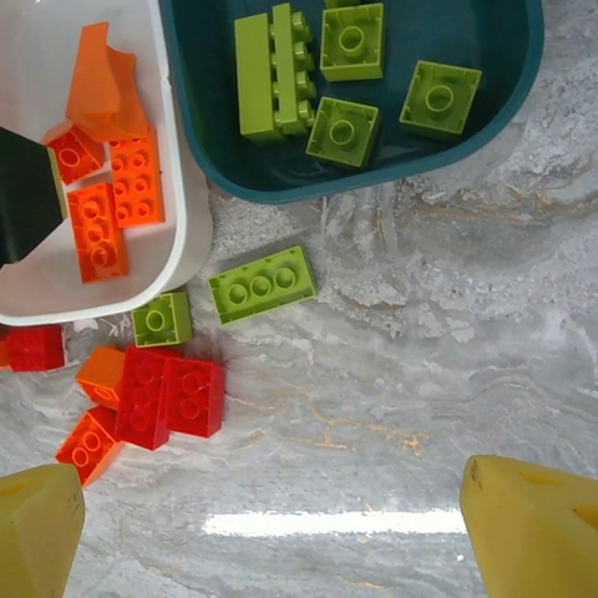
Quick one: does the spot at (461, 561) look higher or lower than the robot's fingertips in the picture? lower
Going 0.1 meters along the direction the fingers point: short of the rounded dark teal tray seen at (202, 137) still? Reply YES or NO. YES
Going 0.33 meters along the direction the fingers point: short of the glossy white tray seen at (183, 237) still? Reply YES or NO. NO
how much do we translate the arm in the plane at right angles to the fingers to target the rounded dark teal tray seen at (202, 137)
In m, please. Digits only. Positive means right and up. [-0.033, 0.041]
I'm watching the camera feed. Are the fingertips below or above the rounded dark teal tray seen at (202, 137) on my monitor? below
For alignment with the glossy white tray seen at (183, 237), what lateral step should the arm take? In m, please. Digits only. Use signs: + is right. -0.043
